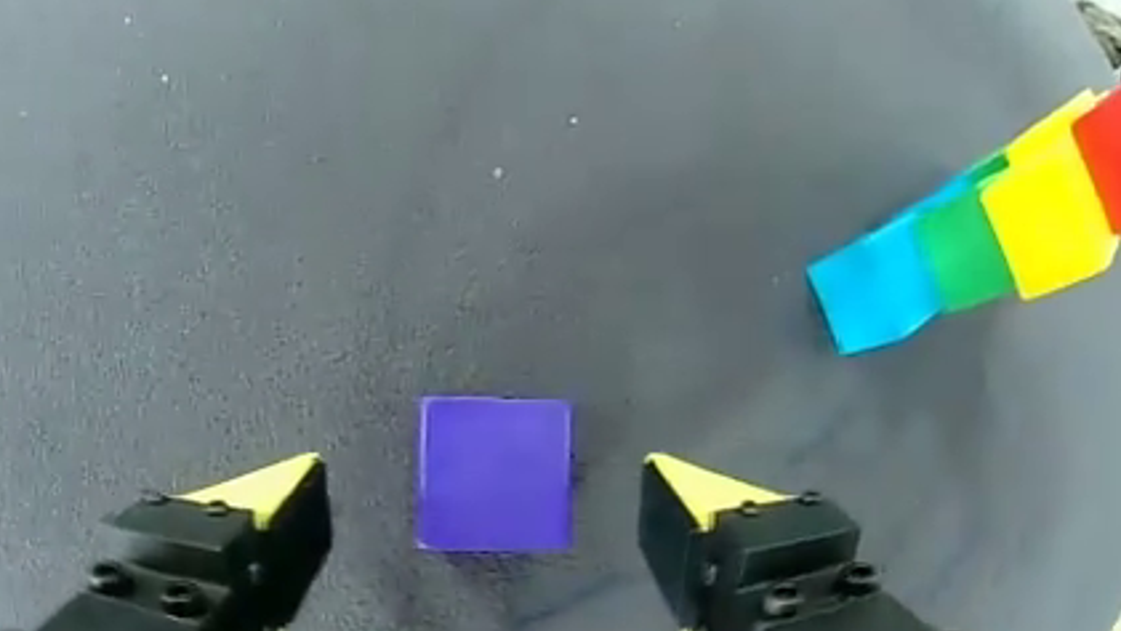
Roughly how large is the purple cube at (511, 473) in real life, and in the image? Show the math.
Physical size ≈ 2.9 cm
Endpoints: (416, 473), (571, 473)
Apparent size = 571 - 416 = 155 px
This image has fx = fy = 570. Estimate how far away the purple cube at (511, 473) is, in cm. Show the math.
Depth = focal length * physical size / apparent size = 570 * 2.9 / 155 = 10.7 cm
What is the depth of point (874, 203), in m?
0.164
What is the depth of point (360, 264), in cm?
13.6
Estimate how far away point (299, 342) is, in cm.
12.9
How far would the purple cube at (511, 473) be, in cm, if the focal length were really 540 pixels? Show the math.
Depth = focal length * physical size / apparent size = 540 * 2.9 / 155 = 10.1 cm
